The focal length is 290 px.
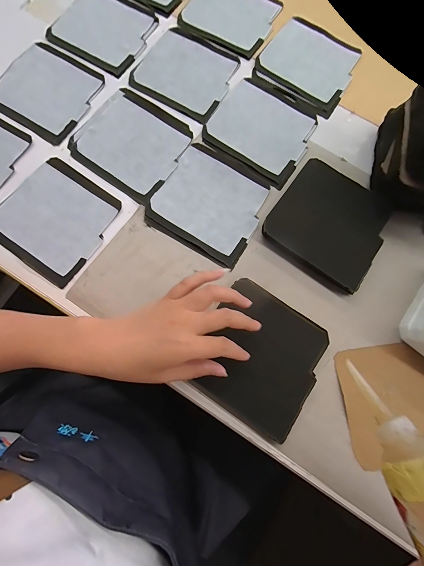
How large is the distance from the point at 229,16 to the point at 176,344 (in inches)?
20.20

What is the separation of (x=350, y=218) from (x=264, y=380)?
0.761ft

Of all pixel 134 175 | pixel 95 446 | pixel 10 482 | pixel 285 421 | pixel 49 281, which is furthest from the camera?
pixel 134 175

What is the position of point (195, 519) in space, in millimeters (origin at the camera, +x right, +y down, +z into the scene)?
(-24, 340, 412)

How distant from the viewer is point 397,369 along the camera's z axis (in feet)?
1.108

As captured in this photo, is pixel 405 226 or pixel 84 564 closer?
pixel 84 564

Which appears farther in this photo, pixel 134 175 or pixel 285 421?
pixel 134 175

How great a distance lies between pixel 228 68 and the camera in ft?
1.415

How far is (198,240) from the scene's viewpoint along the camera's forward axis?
0.370 metres

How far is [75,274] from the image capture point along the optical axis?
349mm

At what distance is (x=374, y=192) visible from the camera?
1.233ft

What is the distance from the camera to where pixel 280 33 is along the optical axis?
447 millimetres

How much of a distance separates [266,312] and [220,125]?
0.271 m

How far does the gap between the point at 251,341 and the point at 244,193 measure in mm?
193

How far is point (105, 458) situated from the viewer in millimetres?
271

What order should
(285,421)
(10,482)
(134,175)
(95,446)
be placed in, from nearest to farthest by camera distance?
(10,482) < (95,446) < (285,421) < (134,175)

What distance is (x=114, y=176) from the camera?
1.258ft

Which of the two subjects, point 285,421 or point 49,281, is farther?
point 49,281

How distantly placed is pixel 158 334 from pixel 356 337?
240 millimetres

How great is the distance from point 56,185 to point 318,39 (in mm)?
454

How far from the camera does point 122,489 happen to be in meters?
0.257

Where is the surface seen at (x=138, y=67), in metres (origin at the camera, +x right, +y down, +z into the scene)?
(-0.109, -0.323, 0.430)

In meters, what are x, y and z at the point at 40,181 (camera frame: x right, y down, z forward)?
(-0.223, -0.133, 0.374)
